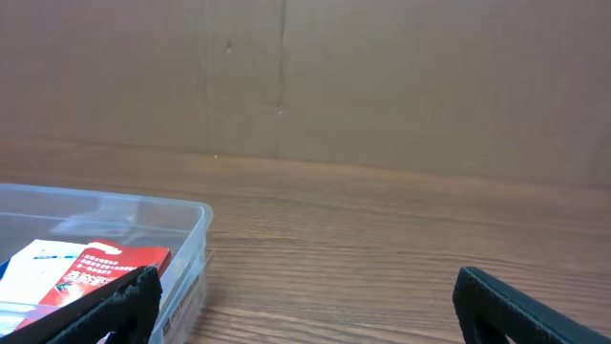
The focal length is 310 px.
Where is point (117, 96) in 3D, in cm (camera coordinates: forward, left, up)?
(63.4, 38.1, 15.2)

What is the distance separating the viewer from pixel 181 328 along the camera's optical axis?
253 millimetres

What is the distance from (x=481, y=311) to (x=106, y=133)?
764 mm

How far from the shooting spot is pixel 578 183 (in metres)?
0.609

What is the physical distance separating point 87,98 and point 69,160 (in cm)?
13.7

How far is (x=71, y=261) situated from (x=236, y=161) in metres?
0.364

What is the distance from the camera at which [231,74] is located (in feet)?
1.952

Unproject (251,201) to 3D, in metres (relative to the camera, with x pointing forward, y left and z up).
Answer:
(0.496, 0.082, -0.049)

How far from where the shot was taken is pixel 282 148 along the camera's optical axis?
2.110 ft

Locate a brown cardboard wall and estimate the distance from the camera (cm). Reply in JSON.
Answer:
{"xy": [383, 77], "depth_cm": 57.1}

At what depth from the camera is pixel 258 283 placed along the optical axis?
34.1 cm

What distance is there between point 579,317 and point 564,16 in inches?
18.41

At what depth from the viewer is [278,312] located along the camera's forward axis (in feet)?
1.006

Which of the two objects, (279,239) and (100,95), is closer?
(279,239)

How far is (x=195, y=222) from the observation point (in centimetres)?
29.3

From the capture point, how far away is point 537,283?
1.178 ft

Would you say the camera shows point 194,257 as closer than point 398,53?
Yes

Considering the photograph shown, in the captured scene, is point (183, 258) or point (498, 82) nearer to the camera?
point (183, 258)
